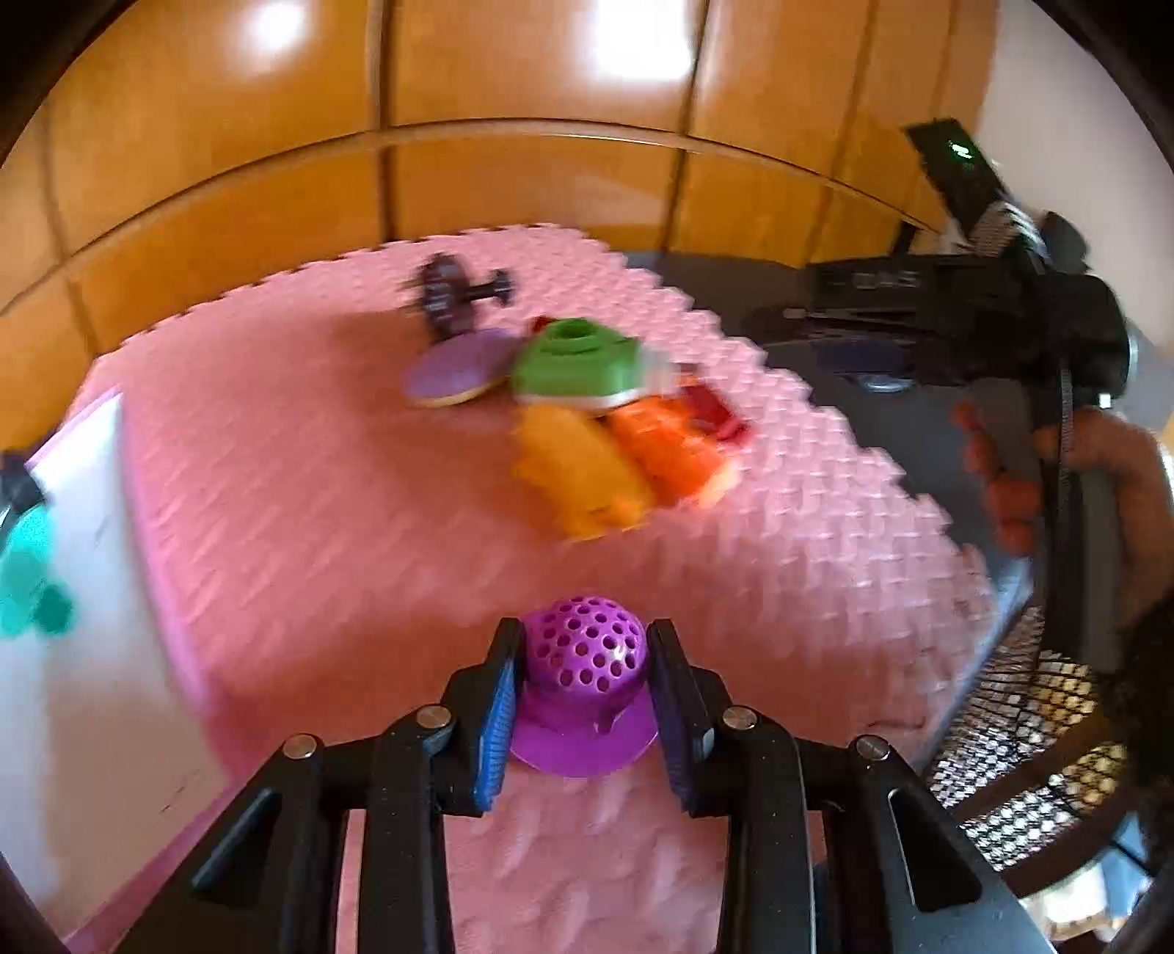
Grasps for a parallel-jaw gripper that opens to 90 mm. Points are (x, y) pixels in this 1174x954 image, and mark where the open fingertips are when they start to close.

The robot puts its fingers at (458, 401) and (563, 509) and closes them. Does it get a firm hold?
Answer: No

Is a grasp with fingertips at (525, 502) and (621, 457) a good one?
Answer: Yes

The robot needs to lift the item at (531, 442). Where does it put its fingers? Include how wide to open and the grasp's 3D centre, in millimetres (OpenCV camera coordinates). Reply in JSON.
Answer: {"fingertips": [[529, 520], [640, 470]], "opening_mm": 58, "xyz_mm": [2, -7, 191]}

